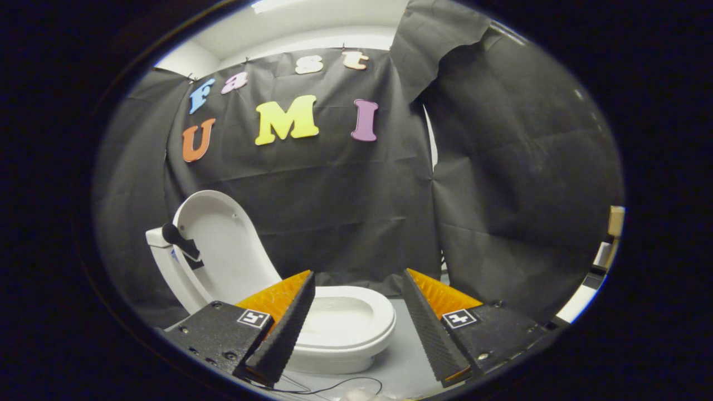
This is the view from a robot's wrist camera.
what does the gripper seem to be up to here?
probably a toilet-related task, like moving the lid
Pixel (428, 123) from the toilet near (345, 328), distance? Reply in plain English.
My estimate is 1146 millimeters.
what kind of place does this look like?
an indoor mock-up area with black sheeting
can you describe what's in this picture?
a fisheye view shows a white toilet with its lid up, standing in front of black sheeting. colorful letters on the sheeting spell out "fast umi". two dark gripper fingers with orange parts and small black and white markers reach in from the bottom.
